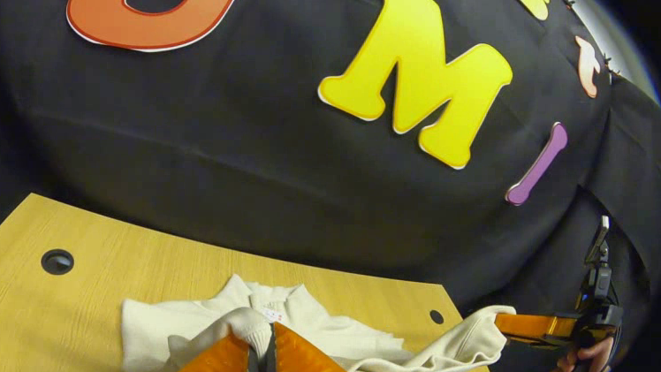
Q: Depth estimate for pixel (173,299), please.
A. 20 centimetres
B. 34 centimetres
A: B.
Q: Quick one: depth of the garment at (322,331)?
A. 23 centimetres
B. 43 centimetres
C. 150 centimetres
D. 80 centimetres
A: B.
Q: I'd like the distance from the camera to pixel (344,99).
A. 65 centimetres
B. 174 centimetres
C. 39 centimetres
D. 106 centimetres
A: C.
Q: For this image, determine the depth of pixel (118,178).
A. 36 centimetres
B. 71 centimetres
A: A.
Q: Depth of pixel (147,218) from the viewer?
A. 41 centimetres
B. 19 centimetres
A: A.
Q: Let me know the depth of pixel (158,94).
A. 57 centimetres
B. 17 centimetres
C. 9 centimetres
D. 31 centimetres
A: D.
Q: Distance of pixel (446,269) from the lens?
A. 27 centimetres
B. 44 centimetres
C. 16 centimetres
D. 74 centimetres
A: D.
